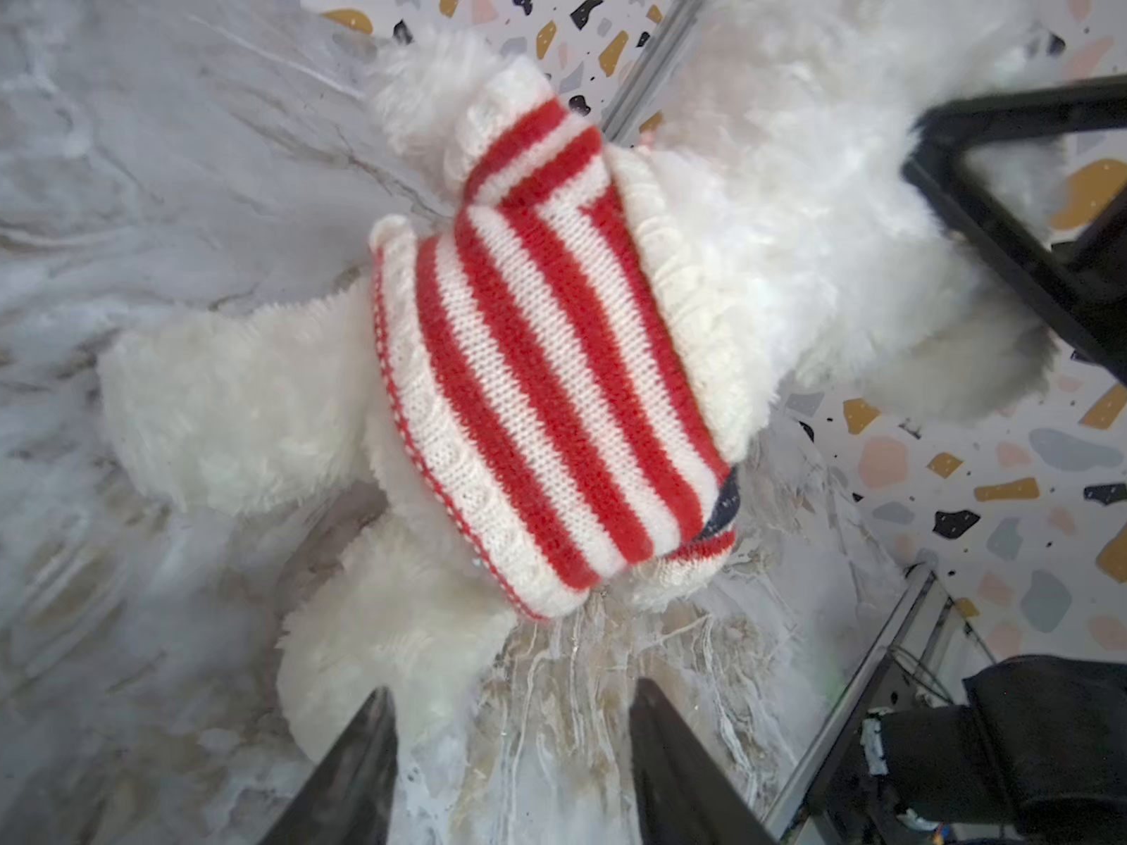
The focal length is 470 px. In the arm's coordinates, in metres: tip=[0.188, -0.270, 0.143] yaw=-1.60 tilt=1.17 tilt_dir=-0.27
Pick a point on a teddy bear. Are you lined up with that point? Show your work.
Teddy bear: pixel (542, 371)
Where the gripper would land, going straight down: (338, 774)
Offset right in the picture ≈ -0.005 m, after correcting for the viewing angle (in raw pixels, the point is right of the landing spot)
Offset up in the picture ≈ 0.067 m
Picture right, in the arm's axes = (cos(yaw), sin(yaw)) = (cos(-1.60), sin(-1.60)) = (-0.029, -1.000)
Picture up, in the arm's axes = (-sin(yaw), cos(yaw)) = (1.000, -0.029)
Move = offset right × picture right + offset up × picture up = -0.005 × (-0.029, -1.000) + 0.067 × (1.000, -0.029) = (0.067, 0.003) m
Goal = tip + move = (0.188, -0.270) + (0.067, 0.003) = (0.255, -0.267) m
Length of the move = √(0.067² + 0.003²) = 0.067 m
Lined up (within 0.02 m)? 0.067 ≥ 0.02, so no
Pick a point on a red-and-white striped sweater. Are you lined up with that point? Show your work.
Red-and-white striped sweater: pixel (565, 455)
Where the gripper would land, going straight down: (338, 774)
Offset right in the picture ≈ 0.007 m
Offset up in the picture ≈ 0.053 m
Picture right, in the arm's axes = (cos(yaw), sin(yaw)) = (cos(-1.60), sin(-1.60)) = (-0.029, -1.000)
Picture up, in the arm's axes = (-sin(yaw), cos(yaw)) = (1.000, -0.029)
Move = offset right × picture right + offset up × picture up = 0.007 × (-0.029, -1.000) + 0.053 × (1.000, -0.029) = (0.053, -0.009) m
Goal = tip + move = (0.188, -0.270) + (0.053, -0.009) = (0.241, -0.279) m
Length of the move = √(0.053² + (-0.009)²) = 0.054 m
Lined up (within 0.02 m)? 0.054 ≥ 0.02, so no
